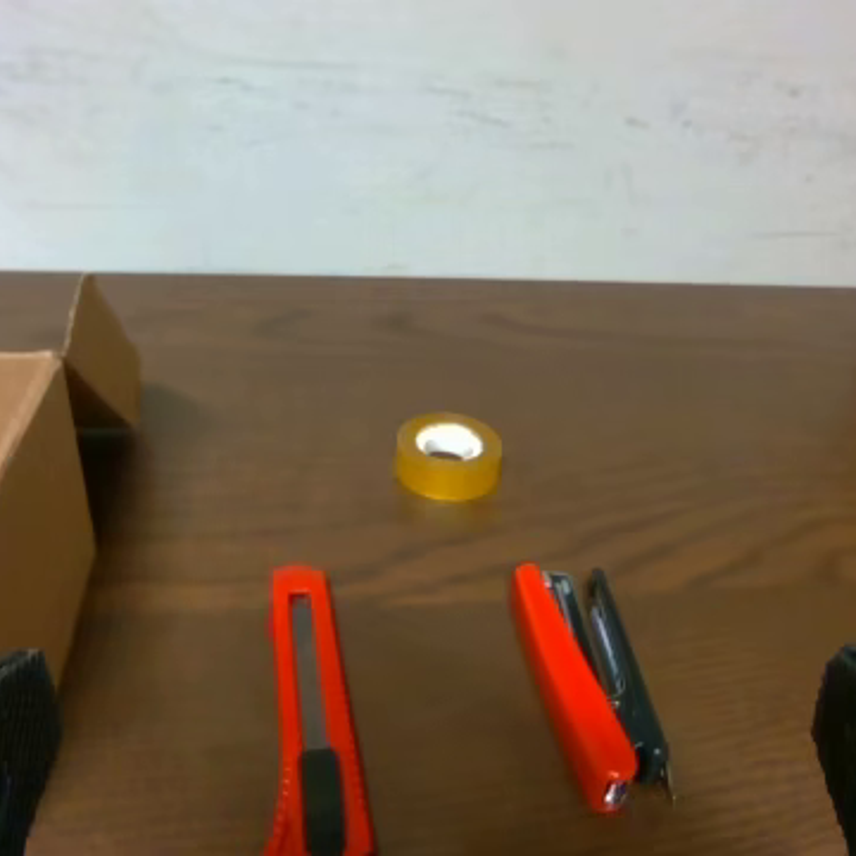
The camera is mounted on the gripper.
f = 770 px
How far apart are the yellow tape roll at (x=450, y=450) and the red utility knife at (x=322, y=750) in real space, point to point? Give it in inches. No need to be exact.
Around 7 in.
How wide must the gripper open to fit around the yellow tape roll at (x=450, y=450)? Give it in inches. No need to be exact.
Around 2 in.
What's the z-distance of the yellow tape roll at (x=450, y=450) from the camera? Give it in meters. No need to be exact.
Around 0.42 m.
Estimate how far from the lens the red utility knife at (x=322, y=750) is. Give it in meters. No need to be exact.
Around 0.26 m.
